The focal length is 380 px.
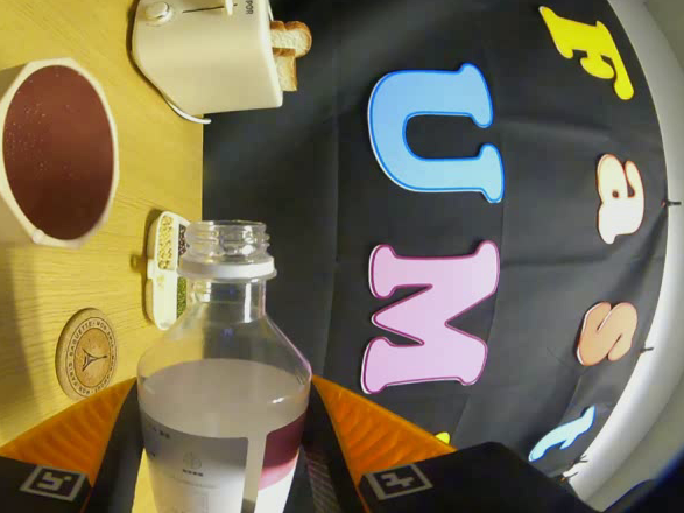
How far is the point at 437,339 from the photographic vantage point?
78.3cm

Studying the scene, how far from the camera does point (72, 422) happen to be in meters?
0.086

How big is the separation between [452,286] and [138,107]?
67.6 cm

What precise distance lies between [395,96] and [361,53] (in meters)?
0.134

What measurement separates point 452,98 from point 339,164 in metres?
0.315

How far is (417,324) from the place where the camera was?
2.540 feet

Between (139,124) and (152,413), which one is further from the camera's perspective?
(139,124)

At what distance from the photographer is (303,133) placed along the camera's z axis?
0.719 meters

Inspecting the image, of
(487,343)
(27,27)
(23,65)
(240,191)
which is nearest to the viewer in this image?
(23,65)

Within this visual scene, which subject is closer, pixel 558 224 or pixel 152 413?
pixel 152 413

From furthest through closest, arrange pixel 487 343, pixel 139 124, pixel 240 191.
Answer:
pixel 487 343, pixel 240 191, pixel 139 124

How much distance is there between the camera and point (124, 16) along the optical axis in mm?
310

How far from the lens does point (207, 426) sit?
0.318 feet

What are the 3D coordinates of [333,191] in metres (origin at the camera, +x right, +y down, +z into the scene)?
(-0.013, -0.142, 0.733)

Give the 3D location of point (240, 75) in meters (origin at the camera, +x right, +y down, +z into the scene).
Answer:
(-0.106, -0.241, 0.384)

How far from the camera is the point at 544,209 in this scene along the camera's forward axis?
793mm

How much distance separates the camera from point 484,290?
0.786m

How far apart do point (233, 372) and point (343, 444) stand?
0.041 m

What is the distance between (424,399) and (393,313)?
0.253 meters

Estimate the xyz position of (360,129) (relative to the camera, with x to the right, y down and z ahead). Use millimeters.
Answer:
(48, -285, 731)

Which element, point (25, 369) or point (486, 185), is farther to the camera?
point (486, 185)

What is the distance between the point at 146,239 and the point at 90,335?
0.512 feet

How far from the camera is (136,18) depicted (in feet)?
0.975
